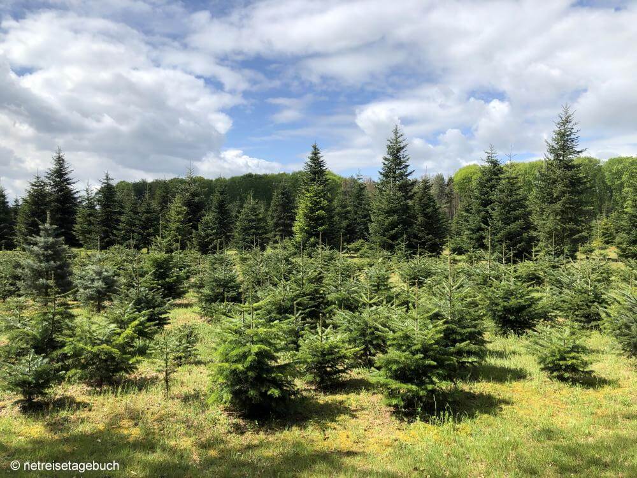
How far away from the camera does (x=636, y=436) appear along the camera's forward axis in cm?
628

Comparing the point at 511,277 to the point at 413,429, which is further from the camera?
the point at 511,277

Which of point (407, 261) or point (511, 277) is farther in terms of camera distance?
point (407, 261)

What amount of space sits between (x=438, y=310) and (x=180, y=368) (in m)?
8.04

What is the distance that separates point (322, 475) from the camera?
18.0 feet

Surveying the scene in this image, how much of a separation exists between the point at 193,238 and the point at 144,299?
25707mm

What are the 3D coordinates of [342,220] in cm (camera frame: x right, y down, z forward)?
(326, -248, 4522)

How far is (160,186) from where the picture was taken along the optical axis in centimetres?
6147

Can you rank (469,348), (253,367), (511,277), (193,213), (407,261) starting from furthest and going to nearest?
(193,213) > (407,261) > (511,277) > (469,348) > (253,367)

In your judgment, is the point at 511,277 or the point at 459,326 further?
the point at 511,277

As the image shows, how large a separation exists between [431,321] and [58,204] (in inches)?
1807

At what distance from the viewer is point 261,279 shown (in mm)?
17062

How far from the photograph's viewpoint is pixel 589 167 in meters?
69.6

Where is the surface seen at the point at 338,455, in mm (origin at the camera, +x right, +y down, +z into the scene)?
(376, 4054, 6207)

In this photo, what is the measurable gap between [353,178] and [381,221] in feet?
129

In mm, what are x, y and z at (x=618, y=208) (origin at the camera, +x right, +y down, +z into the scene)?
(45823, -4626, 50625)

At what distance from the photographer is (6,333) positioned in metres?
7.91

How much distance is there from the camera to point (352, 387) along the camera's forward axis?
31.2 feet

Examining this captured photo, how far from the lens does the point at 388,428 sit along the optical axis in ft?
23.9

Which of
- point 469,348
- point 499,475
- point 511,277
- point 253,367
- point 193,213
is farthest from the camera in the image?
point 193,213

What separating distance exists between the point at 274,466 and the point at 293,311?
5884 mm

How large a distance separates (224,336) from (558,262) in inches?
871

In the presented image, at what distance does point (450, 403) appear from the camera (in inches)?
323
